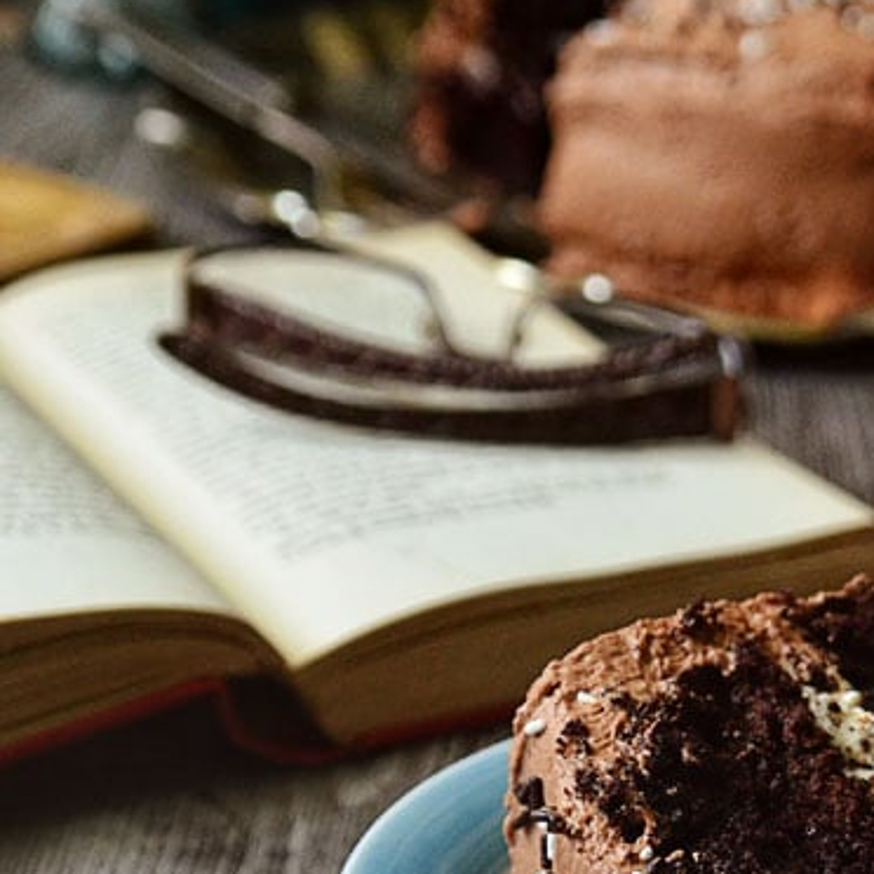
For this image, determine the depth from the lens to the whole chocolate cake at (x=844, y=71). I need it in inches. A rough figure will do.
Around 37 in.
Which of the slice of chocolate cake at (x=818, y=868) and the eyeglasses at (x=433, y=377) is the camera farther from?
Looks like the eyeglasses.
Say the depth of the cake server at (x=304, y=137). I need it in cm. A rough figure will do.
Estimated at 98 cm.
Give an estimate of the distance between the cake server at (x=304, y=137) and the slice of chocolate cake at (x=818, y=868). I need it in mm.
About 447 mm.
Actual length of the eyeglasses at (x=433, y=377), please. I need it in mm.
I'd put the eyeglasses at (x=433, y=377) at 133 mm.
